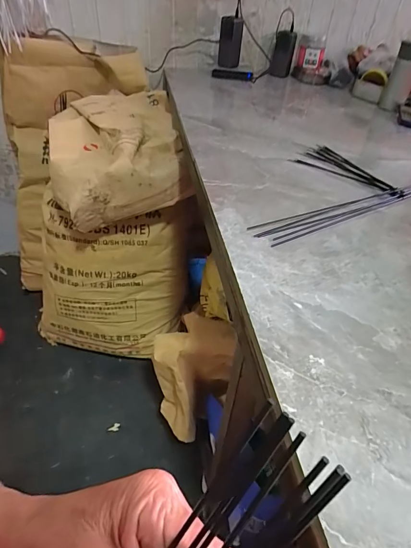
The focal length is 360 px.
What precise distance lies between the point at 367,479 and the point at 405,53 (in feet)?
3.733

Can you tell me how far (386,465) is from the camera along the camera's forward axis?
0.292m

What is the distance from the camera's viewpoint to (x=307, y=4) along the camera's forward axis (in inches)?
43.75

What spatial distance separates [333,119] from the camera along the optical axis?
1191 millimetres

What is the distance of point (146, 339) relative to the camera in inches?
47.74

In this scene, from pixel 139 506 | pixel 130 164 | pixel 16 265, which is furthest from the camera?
pixel 16 265

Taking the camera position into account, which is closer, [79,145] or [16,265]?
[79,145]

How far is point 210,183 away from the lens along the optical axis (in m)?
0.634

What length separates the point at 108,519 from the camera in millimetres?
174

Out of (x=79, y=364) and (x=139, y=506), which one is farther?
(x=79, y=364)

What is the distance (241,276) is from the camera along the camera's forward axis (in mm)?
452

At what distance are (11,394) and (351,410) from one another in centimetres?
116.3

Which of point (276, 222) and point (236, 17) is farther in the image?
point (236, 17)

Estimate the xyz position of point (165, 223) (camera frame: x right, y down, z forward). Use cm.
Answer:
(-11.7, -15.0, 106.8)

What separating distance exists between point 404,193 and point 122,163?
1.947 feet

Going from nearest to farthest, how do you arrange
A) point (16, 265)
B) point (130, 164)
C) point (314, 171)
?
point (314, 171), point (130, 164), point (16, 265)

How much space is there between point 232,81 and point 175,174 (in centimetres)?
45.3

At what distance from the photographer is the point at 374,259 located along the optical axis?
50.7 centimetres

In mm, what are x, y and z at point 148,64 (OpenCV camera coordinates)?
(-189, -690, 1189)

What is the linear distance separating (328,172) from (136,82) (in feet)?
2.858

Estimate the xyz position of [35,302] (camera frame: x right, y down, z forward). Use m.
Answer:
(-0.713, 0.120, 1.517)

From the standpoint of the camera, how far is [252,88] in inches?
45.77

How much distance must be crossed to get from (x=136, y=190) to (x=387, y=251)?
1.932ft
